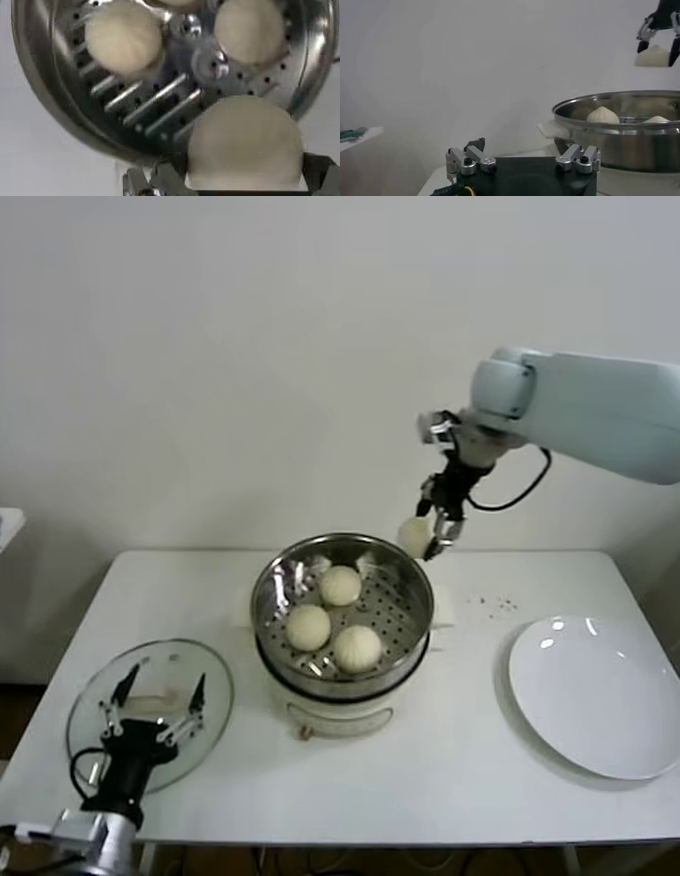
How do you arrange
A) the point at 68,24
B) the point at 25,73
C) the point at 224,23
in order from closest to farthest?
the point at 25,73 < the point at 224,23 < the point at 68,24

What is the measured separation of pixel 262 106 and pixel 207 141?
0.045 m

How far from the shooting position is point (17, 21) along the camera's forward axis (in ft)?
1.032

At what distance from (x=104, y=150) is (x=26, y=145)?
0.265m

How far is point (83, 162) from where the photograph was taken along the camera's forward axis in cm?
50.9

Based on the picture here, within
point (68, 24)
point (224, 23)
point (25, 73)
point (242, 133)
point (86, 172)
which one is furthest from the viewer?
point (86, 172)

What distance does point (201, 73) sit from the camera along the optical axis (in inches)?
14.49

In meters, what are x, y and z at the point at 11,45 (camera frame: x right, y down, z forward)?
(-0.232, -0.080, 0.539)

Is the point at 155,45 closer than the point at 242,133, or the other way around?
the point at 242,133

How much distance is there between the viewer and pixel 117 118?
36.8 cm

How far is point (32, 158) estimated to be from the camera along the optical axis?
51.5 cm

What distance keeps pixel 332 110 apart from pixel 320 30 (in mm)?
229

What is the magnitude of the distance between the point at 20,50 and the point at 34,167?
0.256 meters

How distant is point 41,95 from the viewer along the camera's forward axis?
0.301 meters

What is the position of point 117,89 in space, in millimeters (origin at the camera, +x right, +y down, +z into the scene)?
(-54, -9, 373)

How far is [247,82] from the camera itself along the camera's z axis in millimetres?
363

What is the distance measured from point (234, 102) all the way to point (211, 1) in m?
0.184

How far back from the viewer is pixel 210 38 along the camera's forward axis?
371 millimetres

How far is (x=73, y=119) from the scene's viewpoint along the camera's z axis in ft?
1.054

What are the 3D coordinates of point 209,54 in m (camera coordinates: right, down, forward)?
(0.045, -0.049, 0.370)

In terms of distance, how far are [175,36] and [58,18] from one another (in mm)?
126

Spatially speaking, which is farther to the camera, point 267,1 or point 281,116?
point 267,1

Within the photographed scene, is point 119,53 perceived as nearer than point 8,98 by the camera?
Yes
